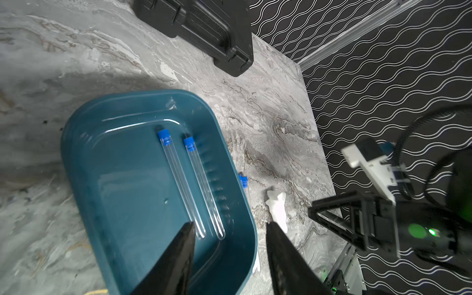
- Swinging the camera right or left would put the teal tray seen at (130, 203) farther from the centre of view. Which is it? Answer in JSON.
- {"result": "right"}
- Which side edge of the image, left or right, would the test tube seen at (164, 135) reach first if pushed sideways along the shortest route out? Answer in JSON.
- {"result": "left"}
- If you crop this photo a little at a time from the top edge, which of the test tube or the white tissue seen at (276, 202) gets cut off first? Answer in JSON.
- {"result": "the test tube"}
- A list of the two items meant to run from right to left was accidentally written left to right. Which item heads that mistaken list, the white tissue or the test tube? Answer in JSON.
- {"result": "the test tube"}
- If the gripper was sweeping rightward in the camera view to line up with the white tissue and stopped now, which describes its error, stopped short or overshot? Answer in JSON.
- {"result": "stopped short"}
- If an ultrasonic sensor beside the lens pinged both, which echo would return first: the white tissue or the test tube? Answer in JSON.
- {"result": "the test tube"}
